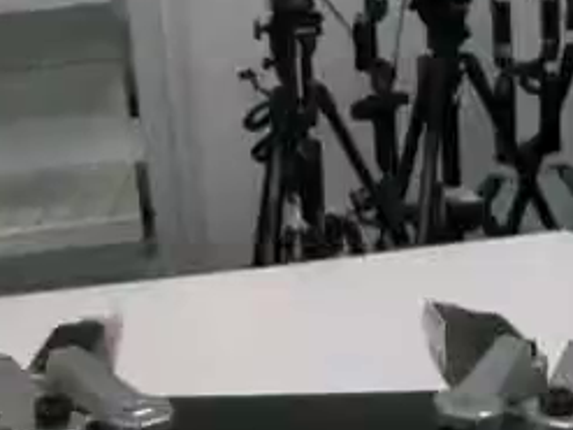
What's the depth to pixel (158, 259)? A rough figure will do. 108 centimetres
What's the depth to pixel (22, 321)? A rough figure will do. 69 centimetres
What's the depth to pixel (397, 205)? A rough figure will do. 131 centimetres
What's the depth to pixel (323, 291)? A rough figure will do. 69 centimetres
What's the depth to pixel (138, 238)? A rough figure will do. 118 centimetres
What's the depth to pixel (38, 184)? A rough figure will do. 143 centimetres
